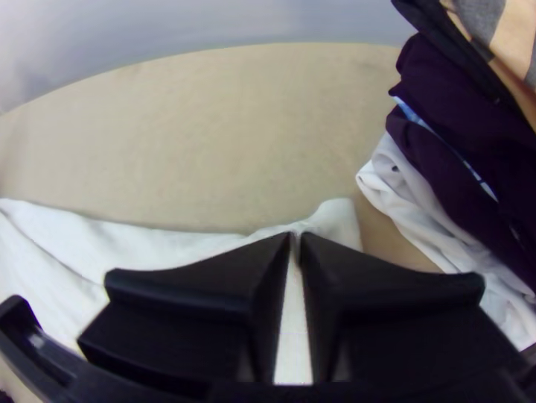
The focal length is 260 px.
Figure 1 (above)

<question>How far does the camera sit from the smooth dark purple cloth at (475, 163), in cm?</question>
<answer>Around 10.7 cm</answer>
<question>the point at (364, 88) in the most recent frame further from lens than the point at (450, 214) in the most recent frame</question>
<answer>Yes</answer>
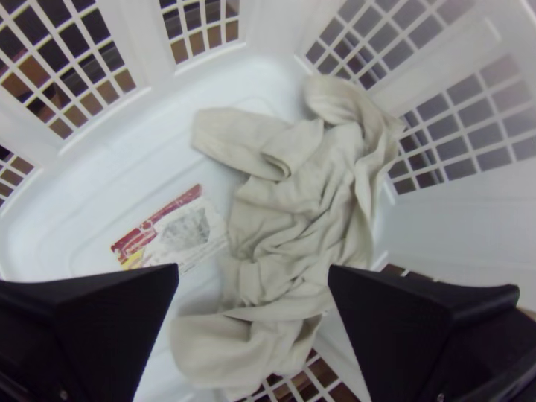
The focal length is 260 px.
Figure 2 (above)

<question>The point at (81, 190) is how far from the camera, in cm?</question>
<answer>Around 23.4 cm</answer>
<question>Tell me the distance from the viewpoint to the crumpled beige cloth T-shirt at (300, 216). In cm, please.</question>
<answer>Around 25.5 cm</answer>
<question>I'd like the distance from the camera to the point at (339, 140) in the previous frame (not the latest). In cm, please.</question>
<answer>Around 20.7 cm</answer>
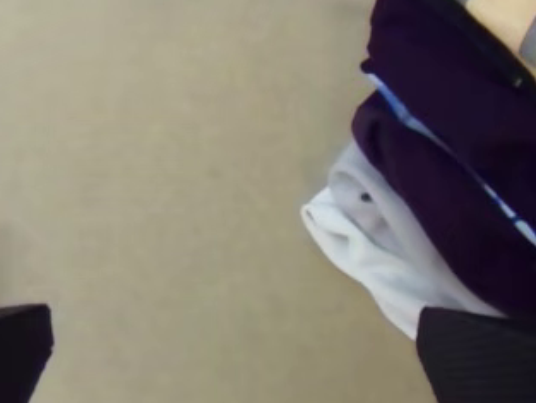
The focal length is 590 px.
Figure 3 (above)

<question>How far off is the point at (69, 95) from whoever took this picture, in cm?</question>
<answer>Around 29.2 cm</answer>
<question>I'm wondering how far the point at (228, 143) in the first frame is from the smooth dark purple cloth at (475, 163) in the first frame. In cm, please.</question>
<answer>Around 19.2 cm</answer>
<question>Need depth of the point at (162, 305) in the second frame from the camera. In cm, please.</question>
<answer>Around 8.8 cm</answer>
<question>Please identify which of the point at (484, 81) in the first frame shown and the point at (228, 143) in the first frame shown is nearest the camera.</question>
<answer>The point at (484, 81) in the first frame shown</answer>
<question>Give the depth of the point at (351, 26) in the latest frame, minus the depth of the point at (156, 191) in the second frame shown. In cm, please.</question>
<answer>6.5 cm</answer>
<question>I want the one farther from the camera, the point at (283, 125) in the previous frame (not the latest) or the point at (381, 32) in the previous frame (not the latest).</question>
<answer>The point at (283, 125) in the previous frame (not the latest)</answer>
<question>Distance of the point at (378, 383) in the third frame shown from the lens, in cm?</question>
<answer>Around 23.7 cm</answer>
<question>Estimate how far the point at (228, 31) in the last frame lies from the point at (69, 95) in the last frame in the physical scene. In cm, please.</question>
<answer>Around 9.3 cm</answer>
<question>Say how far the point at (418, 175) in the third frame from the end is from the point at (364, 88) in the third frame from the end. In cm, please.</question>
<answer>Around 12.3 cm</answer>
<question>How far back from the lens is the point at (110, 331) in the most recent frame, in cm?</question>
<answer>Around 24.1 cm</answer>
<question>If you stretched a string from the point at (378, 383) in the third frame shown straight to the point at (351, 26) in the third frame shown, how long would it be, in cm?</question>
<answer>Around 19.3 cm</answer>
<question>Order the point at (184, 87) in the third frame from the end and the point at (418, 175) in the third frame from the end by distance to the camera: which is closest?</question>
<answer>The point at (418, 175) in the third frame from the end</answer>
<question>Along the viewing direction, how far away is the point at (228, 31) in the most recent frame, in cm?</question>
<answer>Around 31.3 cm</answer>
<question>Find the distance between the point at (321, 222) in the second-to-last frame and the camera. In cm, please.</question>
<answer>Around 24.4 cm</answer>
